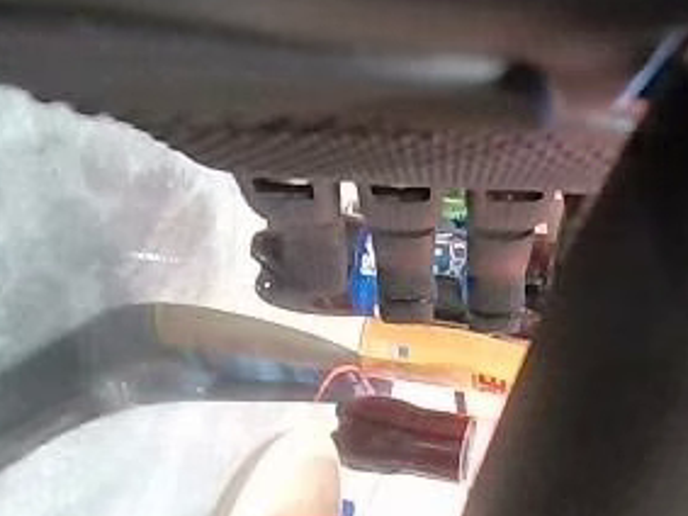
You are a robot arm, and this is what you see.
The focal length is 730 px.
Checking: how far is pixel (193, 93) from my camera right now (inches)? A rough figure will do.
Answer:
3 inches
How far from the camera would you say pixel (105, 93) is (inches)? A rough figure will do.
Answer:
3 inches
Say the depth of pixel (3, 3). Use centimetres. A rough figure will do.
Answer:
6 centimetres
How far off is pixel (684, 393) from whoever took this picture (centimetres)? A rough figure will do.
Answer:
5 centimetres
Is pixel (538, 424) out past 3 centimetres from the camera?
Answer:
yes
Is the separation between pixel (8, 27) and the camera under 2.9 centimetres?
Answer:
no
